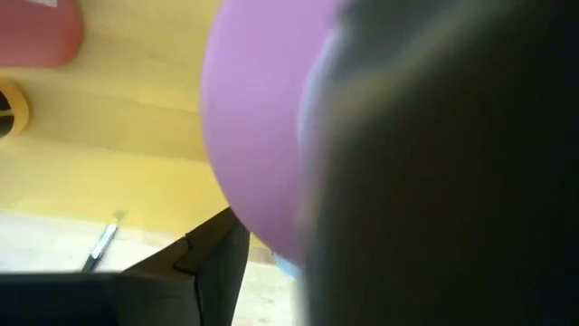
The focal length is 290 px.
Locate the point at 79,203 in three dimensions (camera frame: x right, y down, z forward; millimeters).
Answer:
(-136, 28, 190)

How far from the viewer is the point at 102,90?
16.6cm

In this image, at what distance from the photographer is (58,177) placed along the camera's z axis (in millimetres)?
184

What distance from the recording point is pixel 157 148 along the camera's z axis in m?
0.18

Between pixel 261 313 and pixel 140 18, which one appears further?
pixel 261 313

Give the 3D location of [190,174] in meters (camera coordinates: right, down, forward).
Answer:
(-0.060, 0.008, 0.181)

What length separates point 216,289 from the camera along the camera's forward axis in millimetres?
70

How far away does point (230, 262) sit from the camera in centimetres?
8.0

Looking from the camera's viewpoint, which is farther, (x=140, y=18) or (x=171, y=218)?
(x=171, y=218)

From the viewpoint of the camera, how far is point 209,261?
65 mm

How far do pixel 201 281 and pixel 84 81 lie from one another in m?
0.16

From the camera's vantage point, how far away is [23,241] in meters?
0.20

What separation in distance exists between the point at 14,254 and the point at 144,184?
114 mm

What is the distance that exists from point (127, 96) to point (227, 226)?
0.13 m

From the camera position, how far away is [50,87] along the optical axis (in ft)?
0.55

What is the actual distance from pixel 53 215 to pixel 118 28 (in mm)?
130

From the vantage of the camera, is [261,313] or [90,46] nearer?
[90,46]

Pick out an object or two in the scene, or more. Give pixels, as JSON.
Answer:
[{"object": "tall pink bottle", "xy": [258, 118]}]
